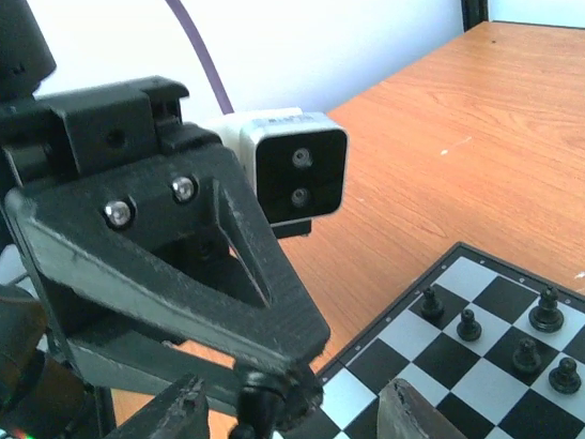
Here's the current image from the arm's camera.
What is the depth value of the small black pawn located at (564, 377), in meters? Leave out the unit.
0.233
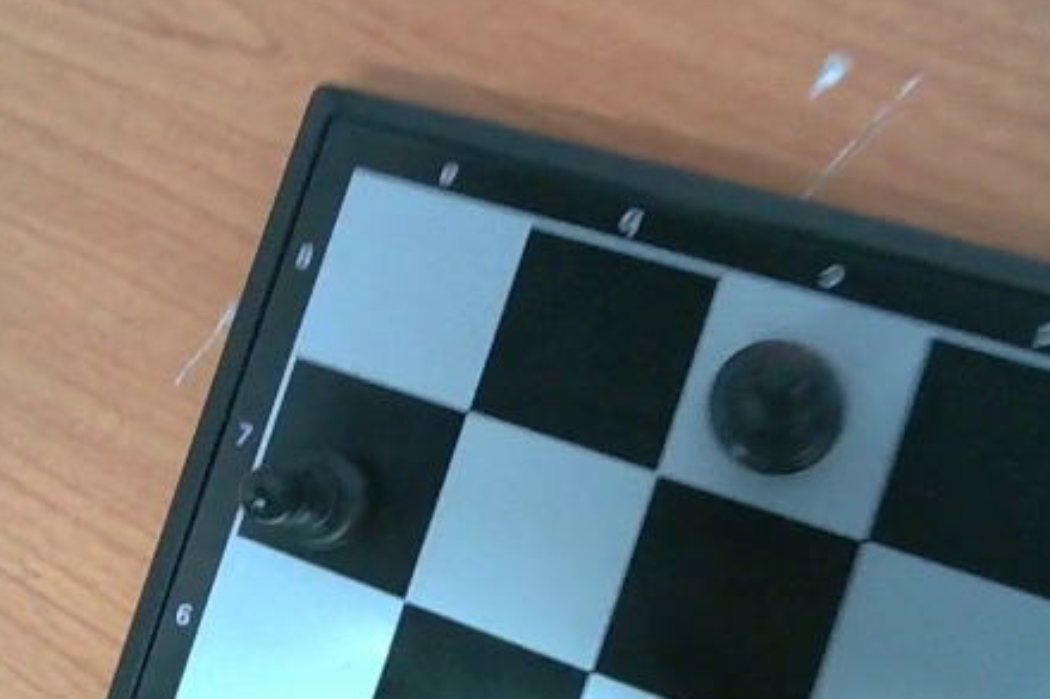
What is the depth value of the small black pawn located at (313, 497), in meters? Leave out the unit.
0.140
